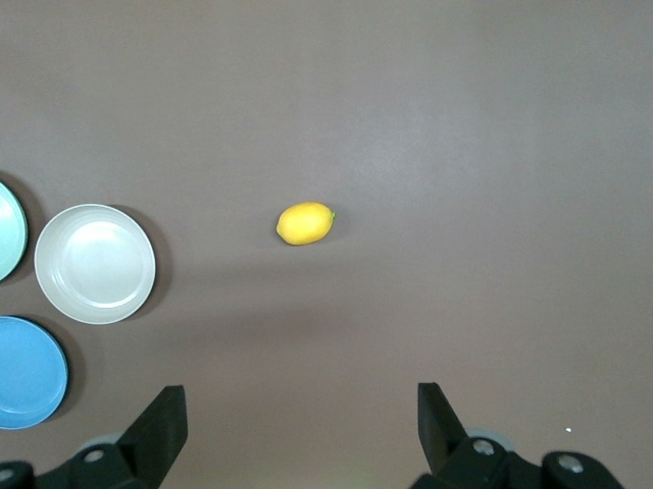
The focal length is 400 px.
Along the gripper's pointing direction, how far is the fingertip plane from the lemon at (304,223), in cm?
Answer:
roughly 42.9 centimeters
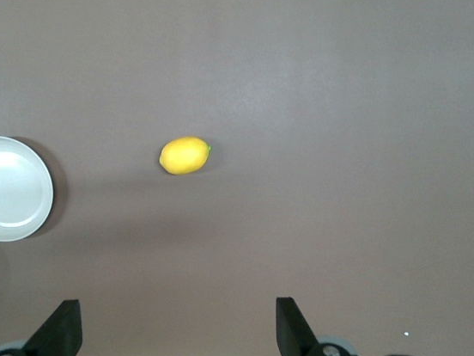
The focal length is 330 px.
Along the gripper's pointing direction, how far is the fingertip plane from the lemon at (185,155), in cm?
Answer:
roughly 40.7 centimeters
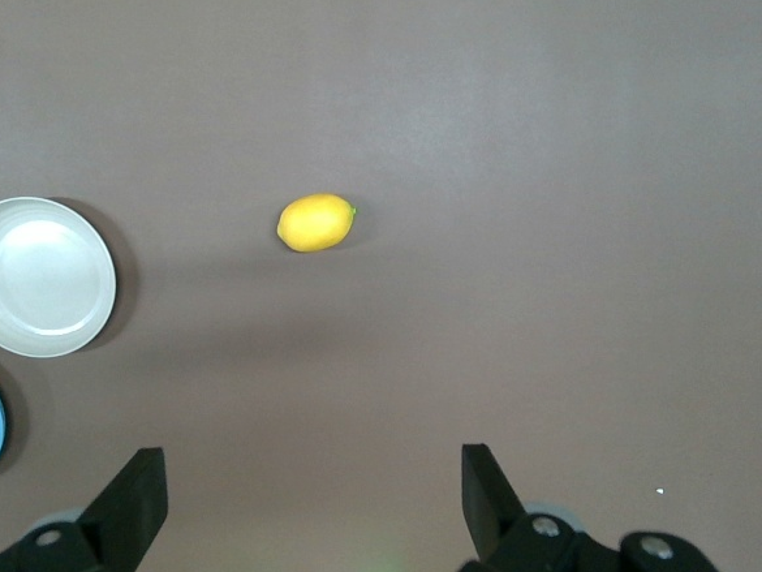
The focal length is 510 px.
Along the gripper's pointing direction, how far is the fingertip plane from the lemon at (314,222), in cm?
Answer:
roughly 40.1 centimeters
